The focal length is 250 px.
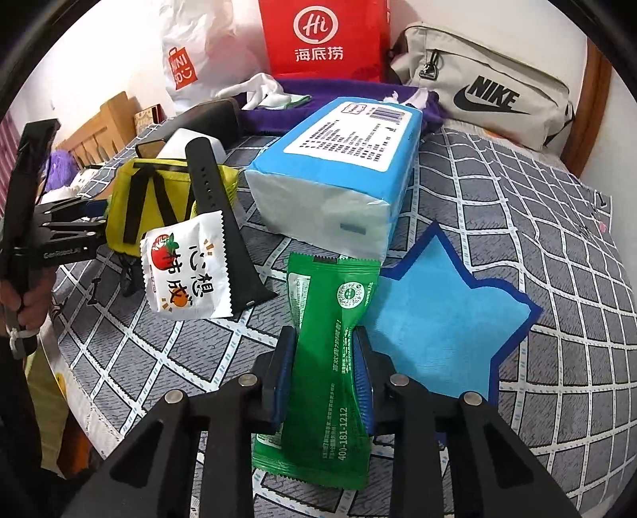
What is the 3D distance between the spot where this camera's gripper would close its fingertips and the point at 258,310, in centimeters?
4.2

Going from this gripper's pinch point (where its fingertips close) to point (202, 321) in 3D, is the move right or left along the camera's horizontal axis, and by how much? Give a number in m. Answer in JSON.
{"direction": "left", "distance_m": 0.076}

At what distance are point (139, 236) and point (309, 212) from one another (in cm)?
12.6

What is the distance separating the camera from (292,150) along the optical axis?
0.137 meters

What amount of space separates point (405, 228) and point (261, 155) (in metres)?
0.112

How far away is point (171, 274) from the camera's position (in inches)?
5.11

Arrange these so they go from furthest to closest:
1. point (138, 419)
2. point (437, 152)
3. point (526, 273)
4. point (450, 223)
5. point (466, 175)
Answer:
point (437, 152) → point (466, 175) → point (450, 223) → point (526, 273) → point (138, 419)

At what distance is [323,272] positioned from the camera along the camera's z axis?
0.429ft

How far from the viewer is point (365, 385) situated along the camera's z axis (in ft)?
0.248

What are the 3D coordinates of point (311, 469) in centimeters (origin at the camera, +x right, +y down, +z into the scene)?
(-0.4, 7.5, 7.1)

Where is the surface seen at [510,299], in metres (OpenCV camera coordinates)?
(0.118, 0.017, 0.121)

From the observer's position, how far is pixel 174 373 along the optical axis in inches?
4.65

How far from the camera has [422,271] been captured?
0.149 metres

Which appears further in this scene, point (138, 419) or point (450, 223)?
point (450, 223)

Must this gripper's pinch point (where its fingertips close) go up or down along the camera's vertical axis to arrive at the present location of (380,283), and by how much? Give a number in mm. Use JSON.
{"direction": "up", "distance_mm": 29}

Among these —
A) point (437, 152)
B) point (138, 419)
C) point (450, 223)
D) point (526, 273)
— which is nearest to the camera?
point (138, 419)

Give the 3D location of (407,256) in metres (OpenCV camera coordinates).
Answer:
(0.055, -0.010, 0.156)

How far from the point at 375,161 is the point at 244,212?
0.381ft

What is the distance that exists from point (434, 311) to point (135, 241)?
0.207 meters

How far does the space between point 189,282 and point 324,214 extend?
0.090 metres

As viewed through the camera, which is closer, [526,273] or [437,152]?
[526,273]

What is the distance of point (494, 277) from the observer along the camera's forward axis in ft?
0.432

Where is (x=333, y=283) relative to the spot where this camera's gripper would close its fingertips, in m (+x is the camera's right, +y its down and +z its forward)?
(0.004, -0.030, -0.002)

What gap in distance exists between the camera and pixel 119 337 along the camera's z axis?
130mm

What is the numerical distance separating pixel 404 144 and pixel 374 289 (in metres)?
0.098

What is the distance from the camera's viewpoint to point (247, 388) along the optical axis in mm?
68

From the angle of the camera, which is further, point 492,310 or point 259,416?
point 492,310
